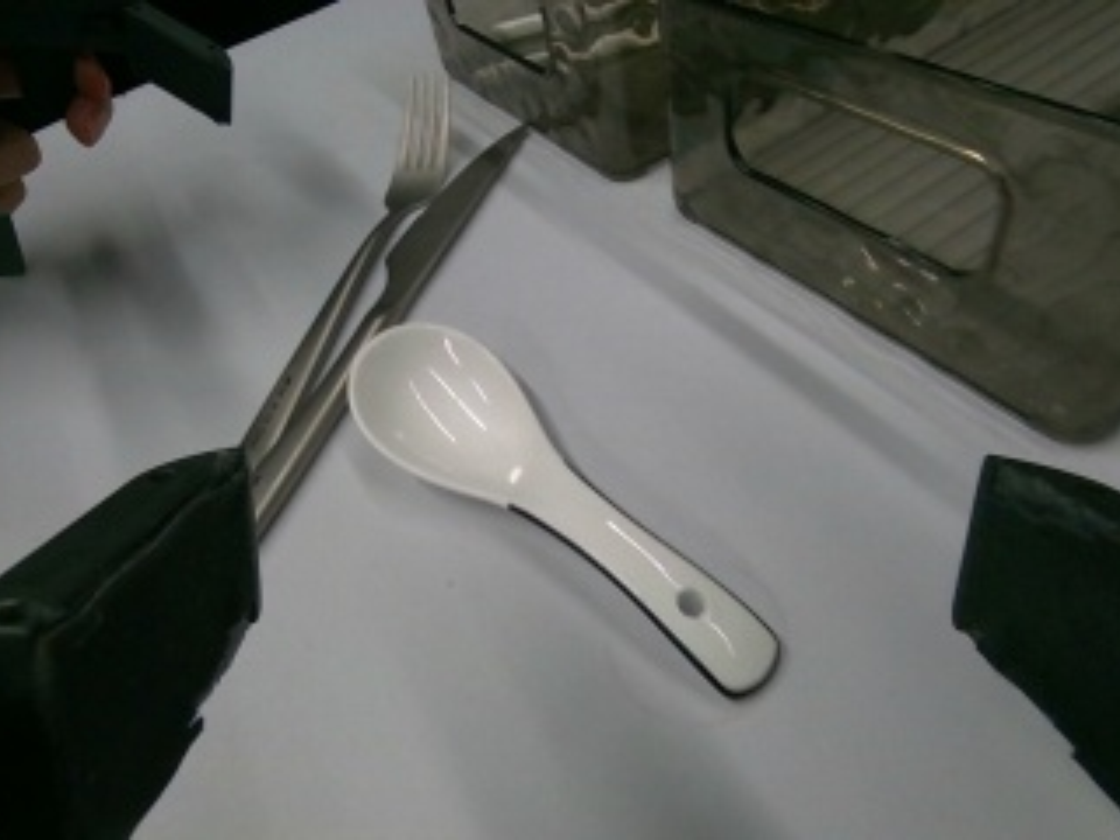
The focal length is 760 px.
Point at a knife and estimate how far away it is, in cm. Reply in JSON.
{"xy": [411, 260], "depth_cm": 27.3}
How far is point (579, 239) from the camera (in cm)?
26.6
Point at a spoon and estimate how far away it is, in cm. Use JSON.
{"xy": [442, 411], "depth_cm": 21.0}
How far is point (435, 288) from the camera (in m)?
0.267
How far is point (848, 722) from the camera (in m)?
0.148
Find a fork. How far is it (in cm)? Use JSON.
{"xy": [418, 176], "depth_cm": 31.3}
